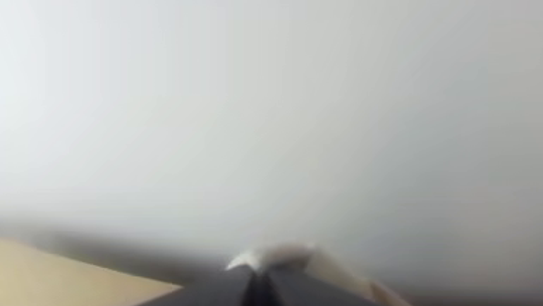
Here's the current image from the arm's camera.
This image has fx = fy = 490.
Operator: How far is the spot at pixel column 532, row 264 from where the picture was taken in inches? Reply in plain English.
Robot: 22.7 inches, roughly.
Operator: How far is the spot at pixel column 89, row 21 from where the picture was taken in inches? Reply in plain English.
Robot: 23.8 inches, roughly.
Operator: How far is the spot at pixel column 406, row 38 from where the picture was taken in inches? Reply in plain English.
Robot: 18.6 inches, roughly.
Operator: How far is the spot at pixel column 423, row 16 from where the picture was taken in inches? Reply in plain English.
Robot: 17.8 inches, roughly.
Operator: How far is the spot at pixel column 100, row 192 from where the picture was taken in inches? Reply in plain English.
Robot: 32.0 inches, roughly.
